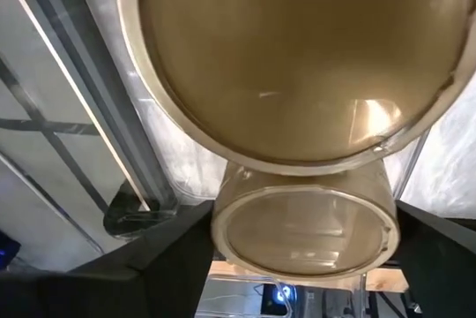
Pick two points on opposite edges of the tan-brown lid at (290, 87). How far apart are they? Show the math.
Physical span ≈ 6.8 cm
Opposite edges: (149, 87), (462, 87)
Span in pixels = 462 − 149 = 313 px
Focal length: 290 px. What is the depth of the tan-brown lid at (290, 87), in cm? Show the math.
Depth = focal length × physical span ÷ span in pixels = 290 × 6.8 ÷ 313 = 6.3 cm
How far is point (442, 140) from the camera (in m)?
0.196
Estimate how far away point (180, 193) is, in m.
0.260
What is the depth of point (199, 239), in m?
0.086
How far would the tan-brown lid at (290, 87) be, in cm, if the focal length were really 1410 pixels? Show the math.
Depth = focal length × physical span ÷ span in pixels = 1410 × 6.8 ÷ 313 = 30.6 cm
